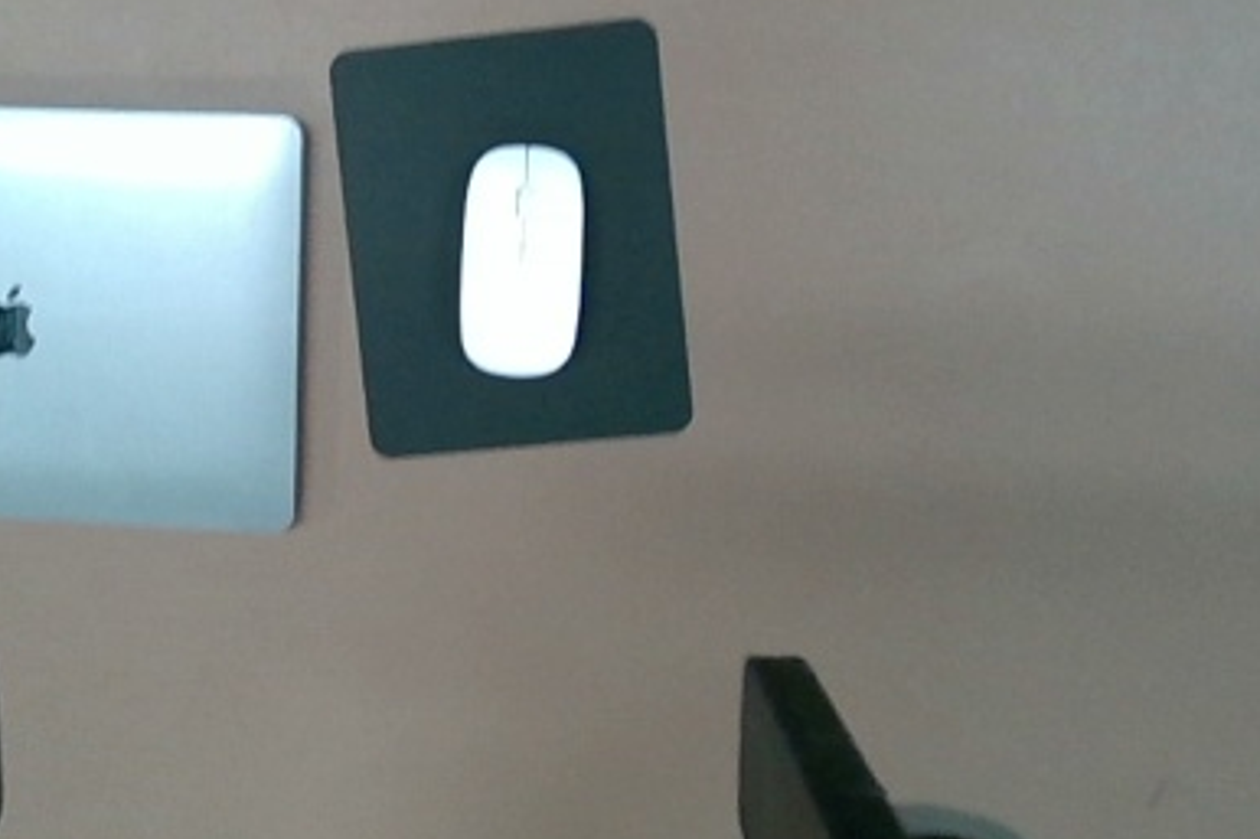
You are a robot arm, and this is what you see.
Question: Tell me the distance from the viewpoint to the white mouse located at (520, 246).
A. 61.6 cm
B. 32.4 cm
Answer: A.

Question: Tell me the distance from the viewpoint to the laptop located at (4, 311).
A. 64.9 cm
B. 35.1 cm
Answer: A.

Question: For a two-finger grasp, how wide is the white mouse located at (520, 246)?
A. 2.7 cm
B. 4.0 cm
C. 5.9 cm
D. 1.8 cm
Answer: C.

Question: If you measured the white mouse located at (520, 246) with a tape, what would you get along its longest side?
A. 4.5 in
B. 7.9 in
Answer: A.

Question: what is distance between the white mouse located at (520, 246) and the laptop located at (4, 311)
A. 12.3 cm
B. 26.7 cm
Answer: B.

